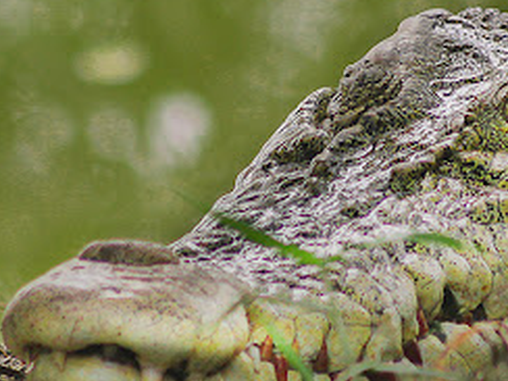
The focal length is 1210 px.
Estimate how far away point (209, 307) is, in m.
0.581
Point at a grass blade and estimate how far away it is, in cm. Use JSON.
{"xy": [269, 240], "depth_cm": 48.4}
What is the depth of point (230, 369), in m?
0.588
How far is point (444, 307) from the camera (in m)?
0.700
